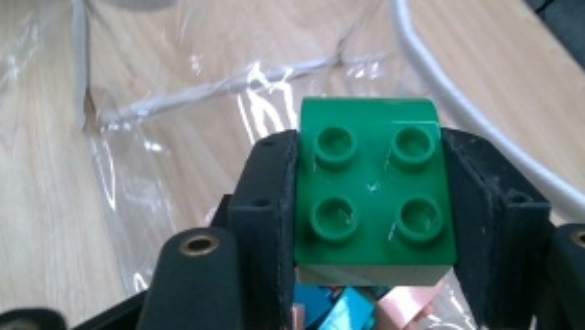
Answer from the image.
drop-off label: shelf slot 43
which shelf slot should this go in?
slot 43
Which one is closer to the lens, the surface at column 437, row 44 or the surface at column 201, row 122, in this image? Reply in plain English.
Depth-wise, of the surface at column 437, row 44 and the surface at column 201, row 122, the nearer is the surface at column 201, row 122.
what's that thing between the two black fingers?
it's a green toy brick with four round studs on top.
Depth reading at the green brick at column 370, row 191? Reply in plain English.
Along the camera's viewing axis, the green brick at column 370, row 191 is 9.0 cm out.
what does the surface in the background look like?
it's a light brown surface with a wood grain look.
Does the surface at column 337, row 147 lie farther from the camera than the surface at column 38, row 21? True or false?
False.
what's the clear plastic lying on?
a light wooden surface
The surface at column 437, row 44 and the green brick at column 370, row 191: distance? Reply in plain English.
As the crow flies, the surface at column 437, row 44 to the green brick at column 370, row 191 is 35.0 cm.
